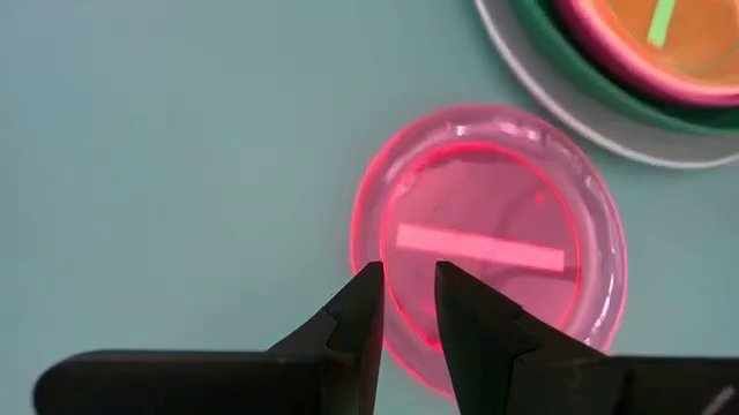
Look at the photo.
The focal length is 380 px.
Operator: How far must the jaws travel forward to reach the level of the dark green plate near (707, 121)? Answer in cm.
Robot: 12.1
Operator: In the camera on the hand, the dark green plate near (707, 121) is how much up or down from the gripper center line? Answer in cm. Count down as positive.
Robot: -3.1
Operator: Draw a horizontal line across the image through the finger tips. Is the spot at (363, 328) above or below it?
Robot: below
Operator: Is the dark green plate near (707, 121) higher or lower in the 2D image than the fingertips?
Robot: higher
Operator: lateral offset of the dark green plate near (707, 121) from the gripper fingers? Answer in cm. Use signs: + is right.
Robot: 18.1
